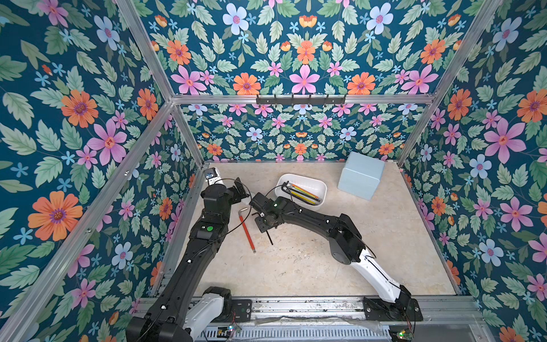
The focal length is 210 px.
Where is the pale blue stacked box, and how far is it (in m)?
(362, 175), 0.949 m
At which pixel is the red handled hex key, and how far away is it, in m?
(240, 217), 0.994 m
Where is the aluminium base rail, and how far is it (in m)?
(370, 313), 0.741 m
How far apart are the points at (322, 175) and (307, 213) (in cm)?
54.6
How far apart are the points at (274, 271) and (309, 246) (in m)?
0.180
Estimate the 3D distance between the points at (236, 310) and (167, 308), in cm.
40.8
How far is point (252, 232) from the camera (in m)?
0.954
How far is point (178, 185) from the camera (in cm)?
105.9
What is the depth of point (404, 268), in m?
0.855
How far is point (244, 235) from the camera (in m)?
0.942
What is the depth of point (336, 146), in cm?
119.1
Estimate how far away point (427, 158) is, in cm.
103.6
